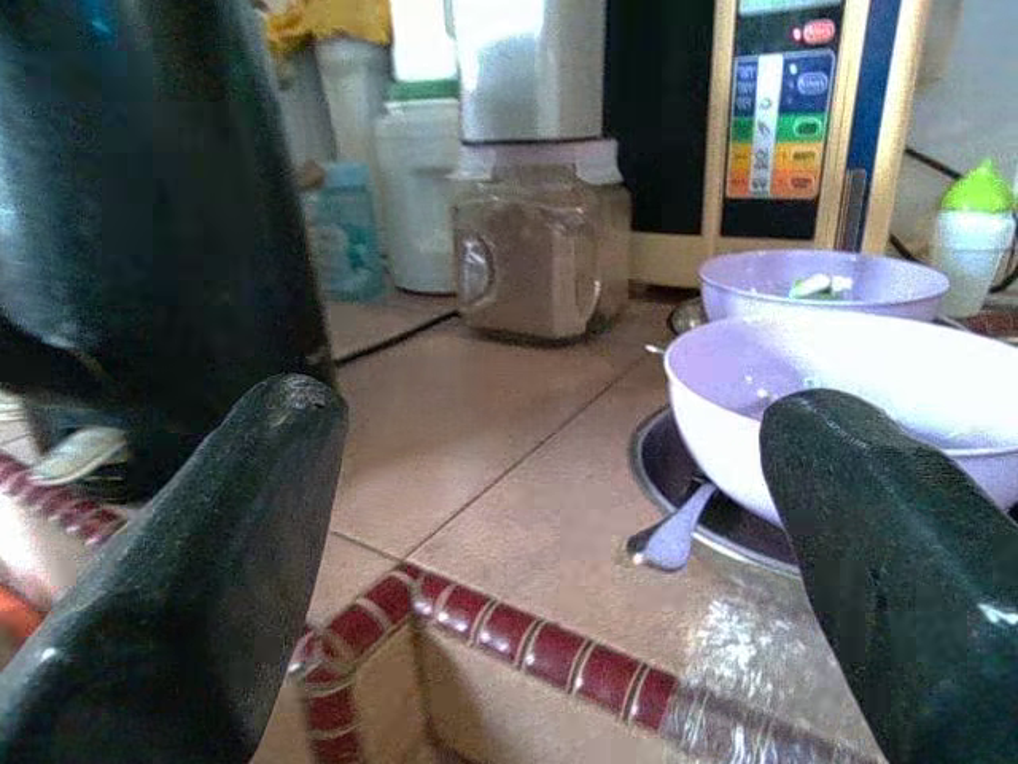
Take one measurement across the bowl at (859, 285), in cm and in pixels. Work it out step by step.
Physical size ≈ 14.4 cm
Edges: (702, 284), (948, 286)
Size in pixels = √((948 - 702)² + (286 - 284)²) = 246 px
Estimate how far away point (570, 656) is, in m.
0.218
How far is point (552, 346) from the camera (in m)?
0.494
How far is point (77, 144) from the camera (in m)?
0.244
